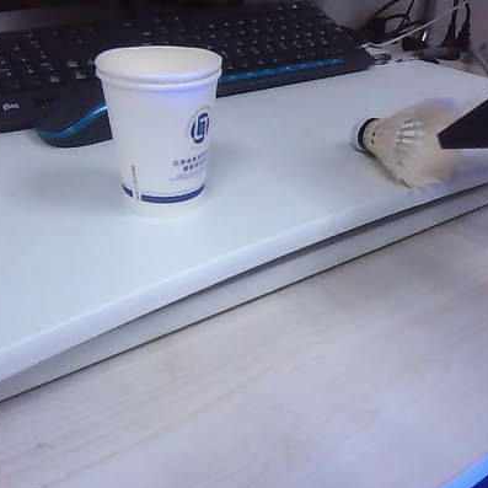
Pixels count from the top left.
If the cup were pushed directly toward the centre of the photo, which way would it move in the image, right or left?
Answer: Right
If the picture were mirrored vertically, on which side of the blue mouse would the cup show up, right or left?
Answer: Right
Which way, right or left, is the correct direction to pan the camera to centre the blue mouse?
Answer: Left
